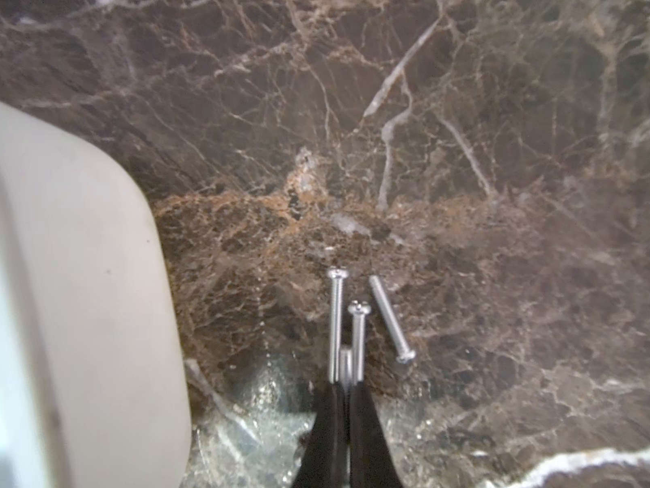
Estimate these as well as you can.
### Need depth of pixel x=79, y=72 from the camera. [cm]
11 cm.

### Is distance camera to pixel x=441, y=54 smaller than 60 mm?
Nope.

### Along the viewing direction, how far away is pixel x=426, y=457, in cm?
11 cm.

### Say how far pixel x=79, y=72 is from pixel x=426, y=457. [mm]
201 mm.

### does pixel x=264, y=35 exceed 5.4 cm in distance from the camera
Yep.

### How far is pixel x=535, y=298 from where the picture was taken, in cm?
11 cm.

